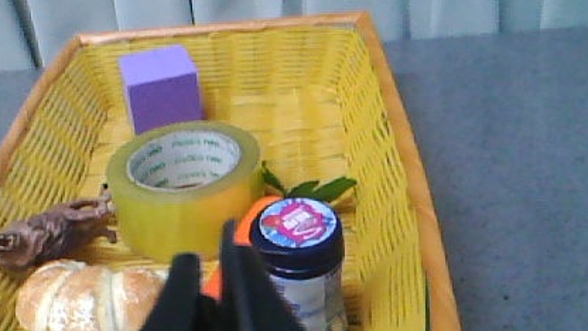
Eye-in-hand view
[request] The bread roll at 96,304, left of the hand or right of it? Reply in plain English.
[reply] To reach the bread roll at 96,304, the hand has to go left.
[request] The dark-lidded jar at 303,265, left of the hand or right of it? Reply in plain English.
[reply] To reach the dark-lidded jar at 303,265, the hand has to go right.
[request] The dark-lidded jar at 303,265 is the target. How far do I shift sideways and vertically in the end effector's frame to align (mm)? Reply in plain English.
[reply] The sideways and vertical offset from the gripper's axis to the dark-lidded jar at 303,265 is 46 millimeters to the right and 123 millimeters down.
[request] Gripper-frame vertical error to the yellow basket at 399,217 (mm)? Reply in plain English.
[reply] The up/down move of the end effector in its own frame that lines it up with the yellow basket at 399,217 is 131 millimeters down.
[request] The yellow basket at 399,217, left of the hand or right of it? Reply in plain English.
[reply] To reach the yellow basket at 399,217, the hand has to go right.
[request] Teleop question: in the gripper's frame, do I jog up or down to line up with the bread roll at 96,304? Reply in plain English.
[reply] In the gripper frame, the vertical direction toward the bread roll at 96,304 is down.
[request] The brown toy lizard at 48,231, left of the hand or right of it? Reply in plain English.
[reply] To reach the brown toy lizard at 48,231, the hand has to go left.
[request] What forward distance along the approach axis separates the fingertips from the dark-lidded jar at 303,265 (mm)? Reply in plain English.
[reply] Depth-wise, along the approach, the dark-lidded jar at 303,265 lies in front of the fingers by 203 millimeters.
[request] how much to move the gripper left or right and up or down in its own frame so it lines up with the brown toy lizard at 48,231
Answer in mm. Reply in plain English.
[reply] To center the brown toy lizard at 48,231 on the tool axis, the gripper moves 102 millimeters to the left and 152 millimeters down.
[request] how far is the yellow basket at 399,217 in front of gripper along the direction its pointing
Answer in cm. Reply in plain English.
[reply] Ignoring sideways offset, the yellow basket at 399,217 is ahead of the fingertips along the gripper's pointing direction by 26.8 centimeters.
